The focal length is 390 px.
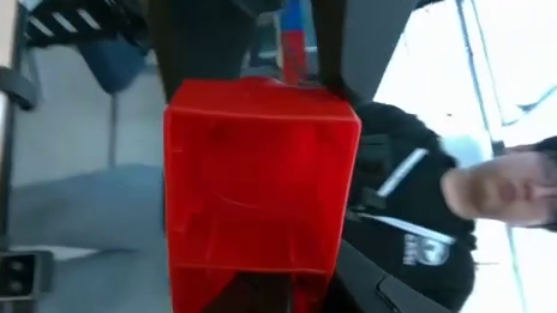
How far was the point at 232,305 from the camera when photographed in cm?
6.2

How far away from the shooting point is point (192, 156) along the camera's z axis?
0.069 metres

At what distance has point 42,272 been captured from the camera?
0.355 metres

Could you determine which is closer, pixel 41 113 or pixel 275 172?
pixel 275 172

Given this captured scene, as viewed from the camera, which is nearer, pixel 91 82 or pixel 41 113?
pixel 41 113

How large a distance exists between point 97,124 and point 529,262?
2816 mm

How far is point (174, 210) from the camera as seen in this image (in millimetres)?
72

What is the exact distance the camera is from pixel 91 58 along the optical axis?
121.3 cm

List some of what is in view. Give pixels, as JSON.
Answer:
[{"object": "person", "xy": [499, 191]}]

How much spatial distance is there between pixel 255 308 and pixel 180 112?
0.114 feet

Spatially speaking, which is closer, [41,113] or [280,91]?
[280,91]

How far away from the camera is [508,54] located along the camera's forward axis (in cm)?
290.5

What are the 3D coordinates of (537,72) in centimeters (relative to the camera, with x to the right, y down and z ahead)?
(181.5, -58.9, 281.1)

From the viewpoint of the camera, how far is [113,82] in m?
1.288

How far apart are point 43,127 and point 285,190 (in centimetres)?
191.6

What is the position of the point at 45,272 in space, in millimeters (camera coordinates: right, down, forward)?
(-224, 111, 357)

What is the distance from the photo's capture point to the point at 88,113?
6.720ft

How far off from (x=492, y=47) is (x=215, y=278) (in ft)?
11.123
